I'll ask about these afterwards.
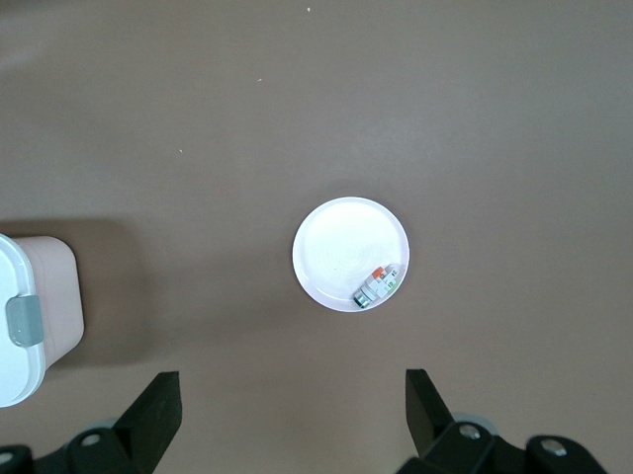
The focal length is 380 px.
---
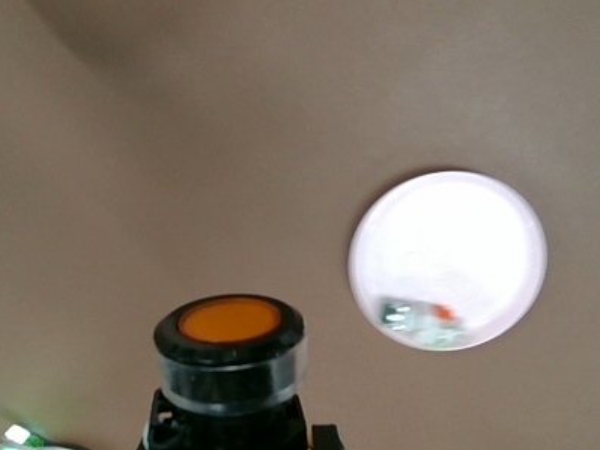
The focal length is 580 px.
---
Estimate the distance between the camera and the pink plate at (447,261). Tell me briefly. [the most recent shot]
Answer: Estimated at 58.3 centimetres.
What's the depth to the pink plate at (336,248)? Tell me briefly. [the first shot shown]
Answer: Roughly 62.0 centimetres from the viewpoint.
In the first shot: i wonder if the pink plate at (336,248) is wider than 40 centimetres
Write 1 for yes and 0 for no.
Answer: 0
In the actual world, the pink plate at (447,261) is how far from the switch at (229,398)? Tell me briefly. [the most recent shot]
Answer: About 49.5 centimetres apart.
